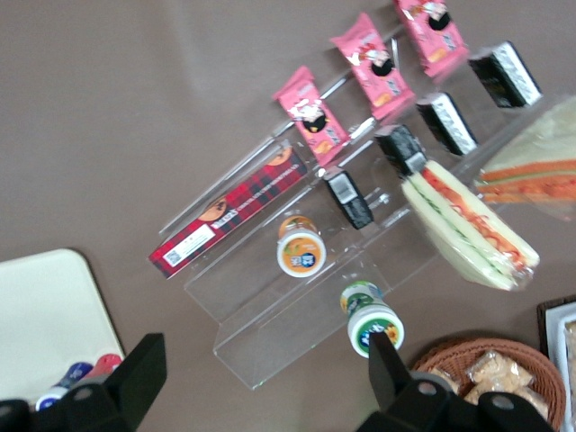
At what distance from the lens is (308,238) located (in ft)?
1.280

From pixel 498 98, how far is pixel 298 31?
11.06 inches

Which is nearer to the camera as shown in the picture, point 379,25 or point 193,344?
point 379,25

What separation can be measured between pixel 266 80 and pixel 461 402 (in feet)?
1.614

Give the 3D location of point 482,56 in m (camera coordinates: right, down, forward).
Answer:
(0.216, -0.182, 0.389)

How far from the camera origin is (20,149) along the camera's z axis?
1.728 feet

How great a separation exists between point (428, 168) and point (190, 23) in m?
0.385

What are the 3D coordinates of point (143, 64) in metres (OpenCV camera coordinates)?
(-0.216, -0.222, 0.501)

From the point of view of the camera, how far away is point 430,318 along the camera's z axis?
0.612 m

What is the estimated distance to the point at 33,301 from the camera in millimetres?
587

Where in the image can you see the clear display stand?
(360,271)

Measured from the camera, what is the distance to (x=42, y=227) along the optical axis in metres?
0.557

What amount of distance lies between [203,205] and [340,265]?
9.09 inches

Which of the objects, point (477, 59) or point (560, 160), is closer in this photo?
point (560, 160)

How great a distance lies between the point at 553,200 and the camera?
0.331 meters

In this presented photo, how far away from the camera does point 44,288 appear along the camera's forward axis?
0.581 meters

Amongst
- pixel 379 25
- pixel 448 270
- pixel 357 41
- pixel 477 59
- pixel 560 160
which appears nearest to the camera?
pixel 560 160

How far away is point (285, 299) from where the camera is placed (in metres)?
0.464
